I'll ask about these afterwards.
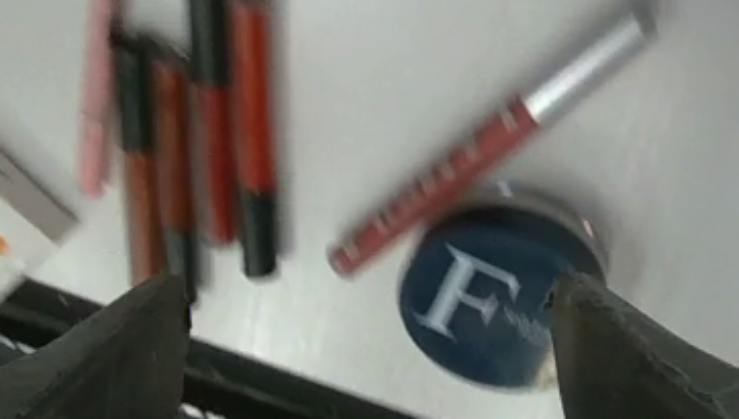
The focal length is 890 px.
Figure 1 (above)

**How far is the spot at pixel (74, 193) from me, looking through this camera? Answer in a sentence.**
The spot at pixel (74, 193) sits about 33.6 centimetres away.

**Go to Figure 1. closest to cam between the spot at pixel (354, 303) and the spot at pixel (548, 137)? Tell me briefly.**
Going with the spot at pixel (548, 137).

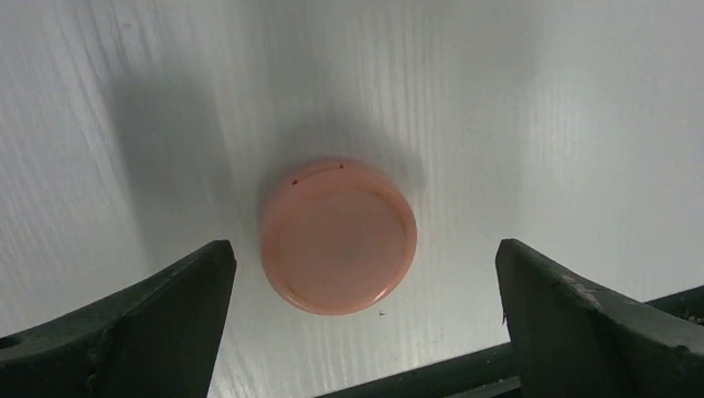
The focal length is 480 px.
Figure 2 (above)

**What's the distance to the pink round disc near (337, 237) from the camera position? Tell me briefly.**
16.0 centimetres.

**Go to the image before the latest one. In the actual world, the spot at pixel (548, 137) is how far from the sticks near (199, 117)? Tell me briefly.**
Roughly 11.3 centimetres in a straight line.

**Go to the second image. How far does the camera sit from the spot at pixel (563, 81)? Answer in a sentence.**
The camera is 17.7 centimetres from the spot at pixel (563, 81).

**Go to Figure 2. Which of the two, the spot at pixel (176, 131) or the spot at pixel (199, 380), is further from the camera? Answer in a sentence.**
It would be the spot at pixel (176, 131).

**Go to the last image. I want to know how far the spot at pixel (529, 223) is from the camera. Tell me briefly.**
Estimated at 19.5 centimetres.

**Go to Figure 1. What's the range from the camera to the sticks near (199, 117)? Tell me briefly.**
29.0 centimetres, roughly.

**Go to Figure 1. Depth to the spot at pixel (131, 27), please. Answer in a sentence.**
It's about 28.6 centimetres away.

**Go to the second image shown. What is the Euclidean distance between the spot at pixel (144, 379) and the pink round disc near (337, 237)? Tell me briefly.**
About 7.9 centimetres apart.

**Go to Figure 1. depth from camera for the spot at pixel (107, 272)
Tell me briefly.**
About 35.6 centimetres from the camera.

